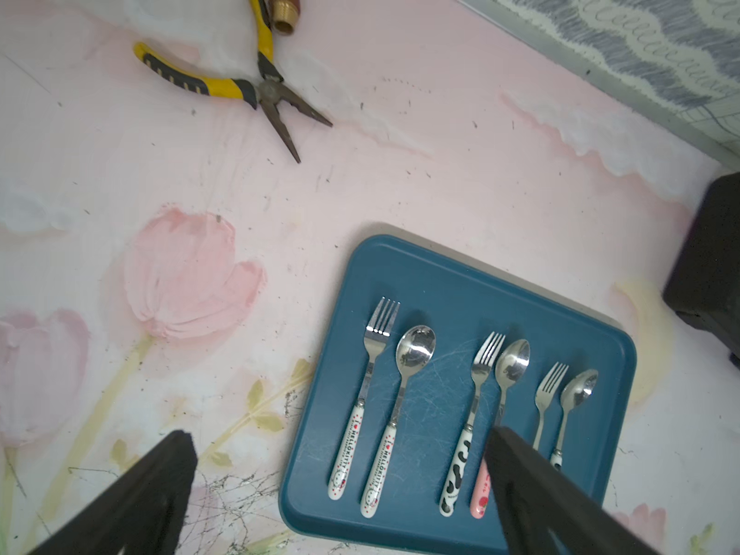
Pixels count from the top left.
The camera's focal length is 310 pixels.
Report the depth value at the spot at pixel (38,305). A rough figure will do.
22 centimeters or so.
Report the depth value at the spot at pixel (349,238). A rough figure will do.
30 centimeters or so.
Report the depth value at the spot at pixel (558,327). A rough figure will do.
38 centimeters or so.
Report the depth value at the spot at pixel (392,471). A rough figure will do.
32 centimeters or so.
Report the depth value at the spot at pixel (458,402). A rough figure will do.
34 centimeters or so.
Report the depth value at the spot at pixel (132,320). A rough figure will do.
24 centimeters or so.
